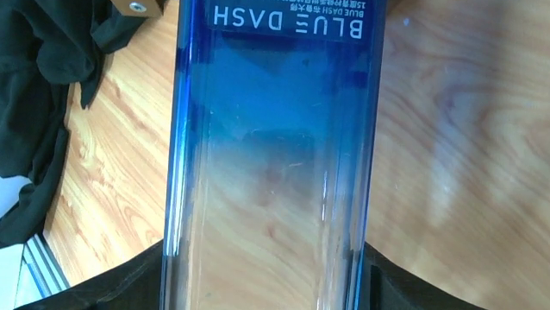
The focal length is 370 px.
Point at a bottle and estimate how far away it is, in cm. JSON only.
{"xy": [279, 47], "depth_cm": 10.9}
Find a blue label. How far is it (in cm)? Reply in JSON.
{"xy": [312, 14], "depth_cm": 10.8}
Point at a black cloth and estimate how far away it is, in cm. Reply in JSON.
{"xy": [43, 36], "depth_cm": 34.2}
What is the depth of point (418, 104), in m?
0.172
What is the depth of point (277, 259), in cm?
11.2
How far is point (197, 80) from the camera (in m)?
0.111
